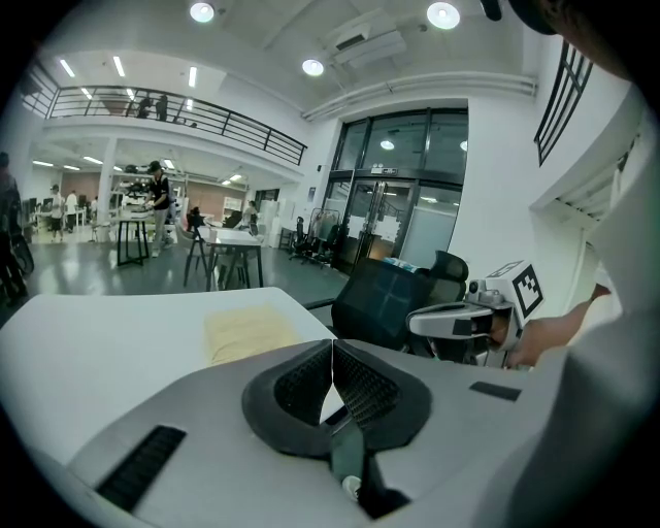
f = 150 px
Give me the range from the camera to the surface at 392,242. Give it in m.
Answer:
3.286 metres
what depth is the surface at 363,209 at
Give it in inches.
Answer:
147.4 inches
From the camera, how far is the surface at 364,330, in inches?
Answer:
34.0 inches
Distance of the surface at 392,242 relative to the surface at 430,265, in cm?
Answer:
93.5 centimetres
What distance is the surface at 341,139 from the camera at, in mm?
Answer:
4166 millimetres
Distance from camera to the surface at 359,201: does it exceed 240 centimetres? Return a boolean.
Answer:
true
